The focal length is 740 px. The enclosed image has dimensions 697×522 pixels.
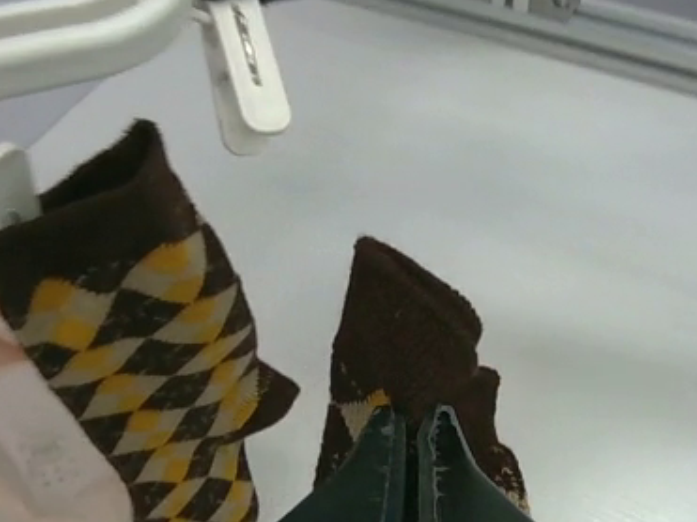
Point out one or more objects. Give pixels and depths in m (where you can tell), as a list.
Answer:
- clipped sock (145, 350): 0.248 m
- hanger (42, 46)
- free clip (245, 64): 0.212 m

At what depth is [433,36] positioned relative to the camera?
772mm

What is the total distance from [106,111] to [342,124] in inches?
9.34

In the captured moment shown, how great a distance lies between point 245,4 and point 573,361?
0.387m

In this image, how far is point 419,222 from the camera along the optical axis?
62.0cm

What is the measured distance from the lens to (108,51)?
0.176 meters

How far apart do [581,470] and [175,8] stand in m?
0.399

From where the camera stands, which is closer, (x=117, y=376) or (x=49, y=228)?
(x=49, y=228)

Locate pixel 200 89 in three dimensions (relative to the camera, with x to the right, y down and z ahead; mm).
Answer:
(-145, -168, 759)

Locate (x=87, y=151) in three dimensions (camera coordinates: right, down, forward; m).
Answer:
(-0.243, -0.101, 0.720)

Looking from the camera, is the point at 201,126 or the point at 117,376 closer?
the point at 117,376

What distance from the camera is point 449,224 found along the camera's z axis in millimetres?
614

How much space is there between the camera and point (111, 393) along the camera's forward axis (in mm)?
254

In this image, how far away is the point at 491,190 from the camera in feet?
2.077

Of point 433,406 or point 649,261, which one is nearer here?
point 433,406

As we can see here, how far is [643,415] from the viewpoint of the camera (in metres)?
0.487

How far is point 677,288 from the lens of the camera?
54.8 cm

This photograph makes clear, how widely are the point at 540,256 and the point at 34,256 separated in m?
0.448
